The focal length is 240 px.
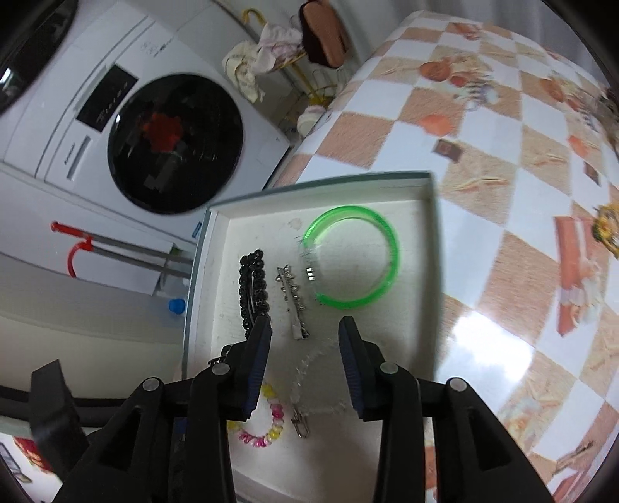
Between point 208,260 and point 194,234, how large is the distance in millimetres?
722

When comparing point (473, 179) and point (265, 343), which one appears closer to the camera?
point (265, 343)

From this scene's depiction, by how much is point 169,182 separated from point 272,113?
2.292ft

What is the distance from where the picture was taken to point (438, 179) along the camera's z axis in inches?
6.42

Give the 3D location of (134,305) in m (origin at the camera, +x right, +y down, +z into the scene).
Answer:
(-0.600, 0.152, 0.681)

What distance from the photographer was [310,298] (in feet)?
0.611

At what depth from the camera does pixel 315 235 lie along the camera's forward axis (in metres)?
0.191

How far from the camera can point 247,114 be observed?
0.763 meters

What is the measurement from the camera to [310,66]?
771mm

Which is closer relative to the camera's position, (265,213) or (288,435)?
(288,435)

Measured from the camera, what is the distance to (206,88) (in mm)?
585

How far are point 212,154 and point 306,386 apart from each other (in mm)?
824

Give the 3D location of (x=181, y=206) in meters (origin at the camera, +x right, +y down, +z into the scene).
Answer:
(-0.439, -0.204, 0.757)

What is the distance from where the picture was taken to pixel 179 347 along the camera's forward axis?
656mm

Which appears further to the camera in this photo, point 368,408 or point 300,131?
point 300,131

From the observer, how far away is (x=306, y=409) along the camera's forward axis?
16.4cm

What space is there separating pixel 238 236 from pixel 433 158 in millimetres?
205

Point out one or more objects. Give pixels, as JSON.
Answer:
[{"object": "green bangle", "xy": [350, 257]}]
